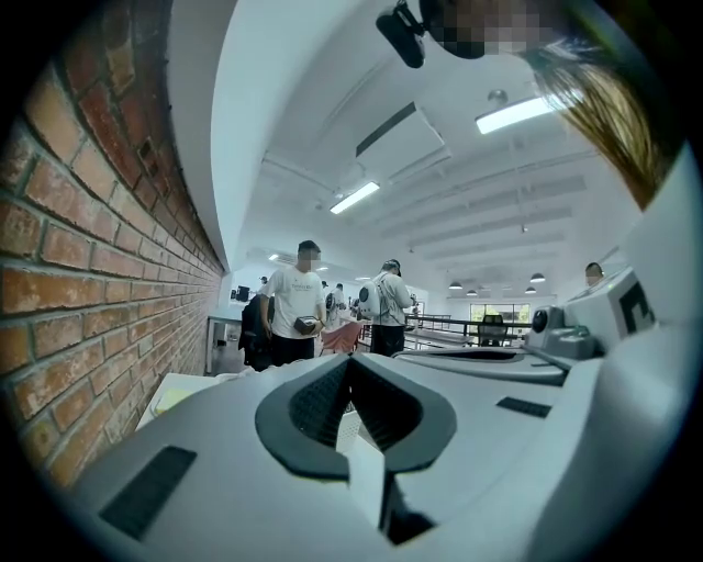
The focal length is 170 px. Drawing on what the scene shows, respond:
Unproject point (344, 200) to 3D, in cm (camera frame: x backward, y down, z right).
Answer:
(-253.7, -123.1, -7.1)

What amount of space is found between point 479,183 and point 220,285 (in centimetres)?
470.7

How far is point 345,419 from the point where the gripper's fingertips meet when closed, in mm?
338

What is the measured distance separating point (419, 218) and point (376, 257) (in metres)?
1.548

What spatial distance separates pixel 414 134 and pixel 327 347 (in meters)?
3.159

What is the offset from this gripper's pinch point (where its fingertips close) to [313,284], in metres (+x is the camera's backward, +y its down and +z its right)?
(-1.437, 0.030, -0.342)

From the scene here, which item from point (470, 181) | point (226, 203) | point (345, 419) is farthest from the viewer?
point (470, 181)

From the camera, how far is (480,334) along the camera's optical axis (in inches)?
88.22

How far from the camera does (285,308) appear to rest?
141.1 cm

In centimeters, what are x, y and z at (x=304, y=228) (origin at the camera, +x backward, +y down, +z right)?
(-352.6, -105.2, -97.4)

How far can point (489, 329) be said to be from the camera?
2149mm

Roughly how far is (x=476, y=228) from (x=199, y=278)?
17.401 ft

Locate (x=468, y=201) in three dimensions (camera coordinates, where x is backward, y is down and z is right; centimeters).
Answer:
(-293.9, -162.1, 259.1)

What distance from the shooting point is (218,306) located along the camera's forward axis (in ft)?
7.158

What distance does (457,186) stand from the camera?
250.1 cm

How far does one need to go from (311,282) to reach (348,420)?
1301 millimetres

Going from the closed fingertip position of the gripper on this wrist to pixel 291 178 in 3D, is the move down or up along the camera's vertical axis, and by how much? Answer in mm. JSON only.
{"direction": "up", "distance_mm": 1581}

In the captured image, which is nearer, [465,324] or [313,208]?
[465,324]

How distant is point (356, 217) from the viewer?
4.009 m

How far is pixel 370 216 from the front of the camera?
391.0 centimetres

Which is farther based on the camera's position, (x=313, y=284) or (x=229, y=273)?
(x=229, y=273)

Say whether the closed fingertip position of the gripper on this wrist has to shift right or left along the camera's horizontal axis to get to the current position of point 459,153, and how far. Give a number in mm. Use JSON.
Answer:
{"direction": "right", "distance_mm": 1650}

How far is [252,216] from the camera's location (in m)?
2.903

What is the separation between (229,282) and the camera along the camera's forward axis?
2518 millimetres

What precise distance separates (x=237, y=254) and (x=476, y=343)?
4.566 m

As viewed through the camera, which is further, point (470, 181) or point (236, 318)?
point (470, 181)

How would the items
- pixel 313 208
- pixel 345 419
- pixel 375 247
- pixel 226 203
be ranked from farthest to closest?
pixel 375 247 > pixel 313 208 > pixel 226 203 > pixel 345 419
